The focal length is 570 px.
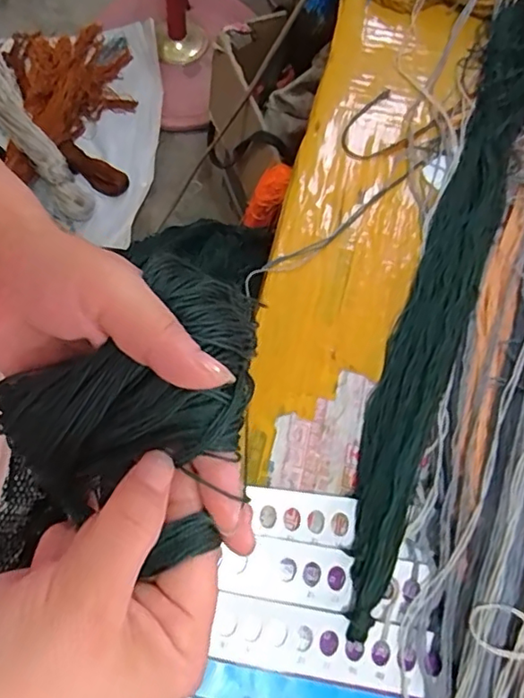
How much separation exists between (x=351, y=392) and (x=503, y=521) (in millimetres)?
103

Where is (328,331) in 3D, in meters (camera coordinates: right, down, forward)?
(0.041, -0.014, 0.375)

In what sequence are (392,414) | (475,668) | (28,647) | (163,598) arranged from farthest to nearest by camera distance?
1. (392,414)
2. (475,668)
3. (163,598)
4. (28,647)

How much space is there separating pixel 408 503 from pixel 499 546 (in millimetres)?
48

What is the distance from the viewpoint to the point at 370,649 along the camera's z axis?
32.4 centimetres

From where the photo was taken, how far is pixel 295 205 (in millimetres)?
402

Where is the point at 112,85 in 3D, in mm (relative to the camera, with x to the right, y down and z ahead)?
(-300, -529, 1057)

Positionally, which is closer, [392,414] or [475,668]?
[475,668]

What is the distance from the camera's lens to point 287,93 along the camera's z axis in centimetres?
70.2

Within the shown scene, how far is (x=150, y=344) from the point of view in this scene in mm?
182

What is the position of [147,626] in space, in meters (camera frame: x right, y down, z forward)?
(-0.036, 0.084, 0.183)

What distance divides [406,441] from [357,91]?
0.868 ft

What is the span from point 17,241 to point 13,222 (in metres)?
0.012

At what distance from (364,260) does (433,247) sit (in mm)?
50

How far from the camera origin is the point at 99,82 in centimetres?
104.3

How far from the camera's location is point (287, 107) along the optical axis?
71.7cm

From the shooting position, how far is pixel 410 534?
343 millimetres

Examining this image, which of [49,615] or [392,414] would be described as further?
[392,414]

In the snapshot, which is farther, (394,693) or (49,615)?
(394,693)

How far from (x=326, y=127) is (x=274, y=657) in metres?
0.347

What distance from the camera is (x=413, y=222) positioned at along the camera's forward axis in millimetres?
406

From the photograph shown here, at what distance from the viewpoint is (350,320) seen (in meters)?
0.379

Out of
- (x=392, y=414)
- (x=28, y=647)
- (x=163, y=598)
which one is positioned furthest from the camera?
(x=392, y=414)
